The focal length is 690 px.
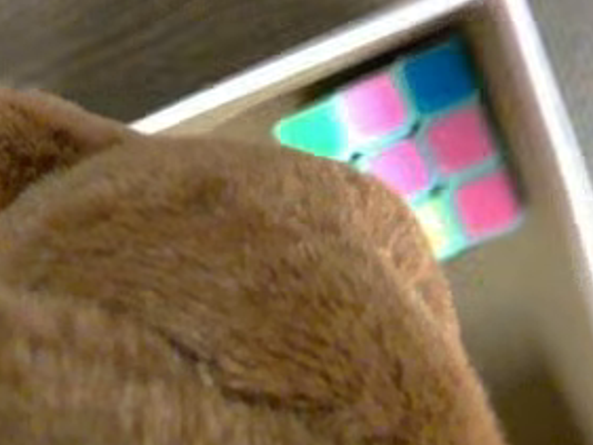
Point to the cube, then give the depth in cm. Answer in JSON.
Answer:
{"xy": [414, 138], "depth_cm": 20.7}

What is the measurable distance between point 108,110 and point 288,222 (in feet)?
0.701

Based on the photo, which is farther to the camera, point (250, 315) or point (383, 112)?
point (383, 112)

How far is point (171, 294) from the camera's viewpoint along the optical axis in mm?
65

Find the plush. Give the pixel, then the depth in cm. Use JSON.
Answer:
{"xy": [150, 412], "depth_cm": 5.9}

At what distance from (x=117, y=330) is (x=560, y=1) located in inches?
9.24

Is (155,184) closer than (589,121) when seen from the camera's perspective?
Yes

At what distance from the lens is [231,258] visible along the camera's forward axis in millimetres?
69

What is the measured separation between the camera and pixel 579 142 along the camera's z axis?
0.259 m

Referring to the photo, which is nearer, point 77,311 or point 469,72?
point 77,311

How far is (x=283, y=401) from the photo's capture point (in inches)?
2.51

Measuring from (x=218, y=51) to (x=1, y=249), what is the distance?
8.13 inches

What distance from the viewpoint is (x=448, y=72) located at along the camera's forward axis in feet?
0.669

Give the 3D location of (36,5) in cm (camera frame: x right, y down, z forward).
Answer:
(-10.3, -8.6, 26.5)

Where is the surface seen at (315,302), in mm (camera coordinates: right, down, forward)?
(2, 8, 68)

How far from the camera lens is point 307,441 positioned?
0.207 feet

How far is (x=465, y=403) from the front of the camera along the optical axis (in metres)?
0.070

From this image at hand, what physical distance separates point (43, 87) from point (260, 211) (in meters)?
0.225

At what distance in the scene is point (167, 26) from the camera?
0.862 feet
